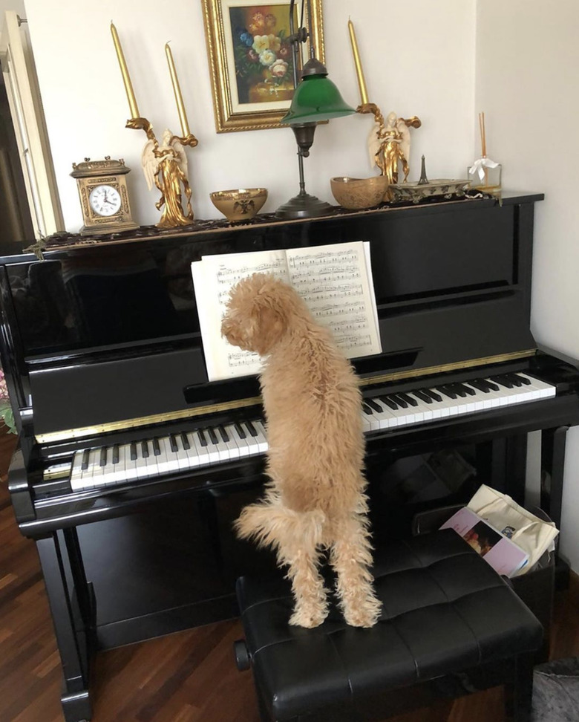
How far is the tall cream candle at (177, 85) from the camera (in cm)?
180.8
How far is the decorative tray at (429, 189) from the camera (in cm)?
184.6
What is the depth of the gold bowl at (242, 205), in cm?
175.9
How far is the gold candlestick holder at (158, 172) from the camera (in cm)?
180.0
